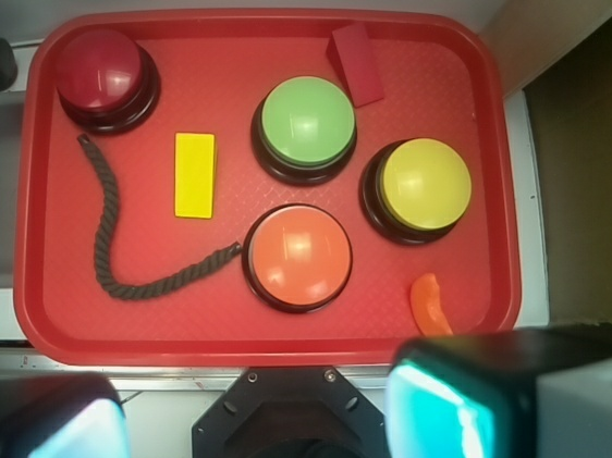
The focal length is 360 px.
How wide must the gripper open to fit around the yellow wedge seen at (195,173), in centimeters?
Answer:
3 centimeters
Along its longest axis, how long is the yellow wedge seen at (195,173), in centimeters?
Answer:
7 centimeters
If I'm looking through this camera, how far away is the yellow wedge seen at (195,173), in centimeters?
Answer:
28 centimeters
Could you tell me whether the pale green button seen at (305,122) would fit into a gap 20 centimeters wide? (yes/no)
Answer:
yes
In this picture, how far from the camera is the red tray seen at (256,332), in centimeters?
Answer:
29 centimeters
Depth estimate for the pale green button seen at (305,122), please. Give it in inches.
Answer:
11 inches
